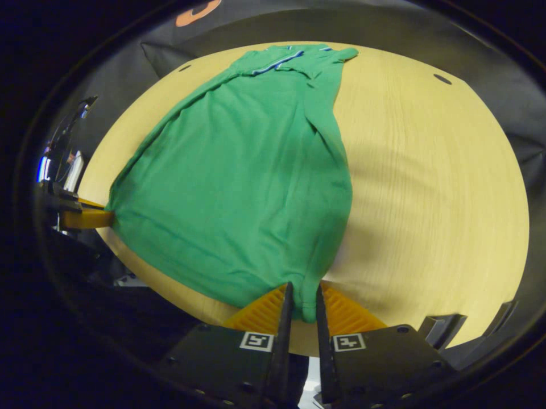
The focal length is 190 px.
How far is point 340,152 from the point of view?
5.91 inches

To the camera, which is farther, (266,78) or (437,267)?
(266,78)

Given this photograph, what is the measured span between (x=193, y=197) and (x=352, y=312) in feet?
0.579

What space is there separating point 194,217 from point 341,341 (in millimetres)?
162

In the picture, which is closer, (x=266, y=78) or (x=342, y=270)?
(x=342, y=270)

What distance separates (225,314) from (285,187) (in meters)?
0.152

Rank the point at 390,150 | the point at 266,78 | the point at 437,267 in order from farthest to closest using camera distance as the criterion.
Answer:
the point at 266,78 → the point at 390,150 → the point at 437,267

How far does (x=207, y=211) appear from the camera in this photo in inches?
6.53

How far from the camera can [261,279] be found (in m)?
0.137

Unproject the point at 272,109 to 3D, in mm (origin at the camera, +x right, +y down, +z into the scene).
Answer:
(-5, -122, 181)

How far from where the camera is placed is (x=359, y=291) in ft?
0.396

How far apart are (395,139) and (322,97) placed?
0.102 meters

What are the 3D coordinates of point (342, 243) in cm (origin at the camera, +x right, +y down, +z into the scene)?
(5.6, 3.6, 13.7)

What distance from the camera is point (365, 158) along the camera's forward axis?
0.154 meters

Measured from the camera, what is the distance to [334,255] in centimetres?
13.1

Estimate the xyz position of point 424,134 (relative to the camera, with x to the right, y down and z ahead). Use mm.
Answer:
(175, -99, 145)

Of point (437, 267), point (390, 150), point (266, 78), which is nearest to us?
point (437, 267)

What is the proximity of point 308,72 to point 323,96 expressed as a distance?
0.074 m

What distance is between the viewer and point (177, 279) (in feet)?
0.520

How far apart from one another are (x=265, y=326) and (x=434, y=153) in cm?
24.0

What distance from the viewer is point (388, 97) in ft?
0.569

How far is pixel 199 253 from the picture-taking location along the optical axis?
157mm

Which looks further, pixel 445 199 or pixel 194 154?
pixel 194 154
